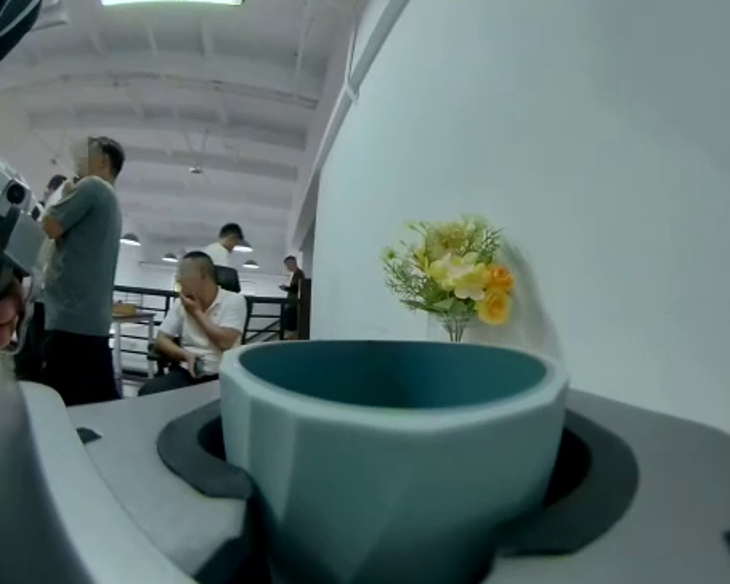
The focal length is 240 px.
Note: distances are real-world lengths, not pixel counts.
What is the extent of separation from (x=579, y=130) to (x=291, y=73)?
3.107 metres

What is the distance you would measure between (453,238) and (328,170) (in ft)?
5.423

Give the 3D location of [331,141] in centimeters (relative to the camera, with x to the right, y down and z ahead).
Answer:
(-26.5, -107.0, 153.8)

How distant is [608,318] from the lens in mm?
166

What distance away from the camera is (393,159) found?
0.619 metres

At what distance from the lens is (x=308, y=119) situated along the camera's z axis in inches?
118.24

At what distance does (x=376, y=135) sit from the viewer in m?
0.760

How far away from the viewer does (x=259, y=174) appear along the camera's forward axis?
4.375 metres

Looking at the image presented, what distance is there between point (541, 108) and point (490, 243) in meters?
0.196

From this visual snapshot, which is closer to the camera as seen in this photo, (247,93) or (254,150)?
(247,93)

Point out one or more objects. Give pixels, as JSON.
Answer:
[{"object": "teal cup", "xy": [389, 462]}]

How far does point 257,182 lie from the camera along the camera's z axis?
15.664 ft

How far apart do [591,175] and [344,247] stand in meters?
0.969

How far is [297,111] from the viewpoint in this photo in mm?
2817

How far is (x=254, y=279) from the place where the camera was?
559.3 centimetres

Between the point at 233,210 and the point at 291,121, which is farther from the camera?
the point at 233,210

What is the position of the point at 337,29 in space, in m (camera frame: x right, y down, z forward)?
(-0.335, -2.424, 1.487)

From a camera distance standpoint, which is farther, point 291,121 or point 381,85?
point 291,121
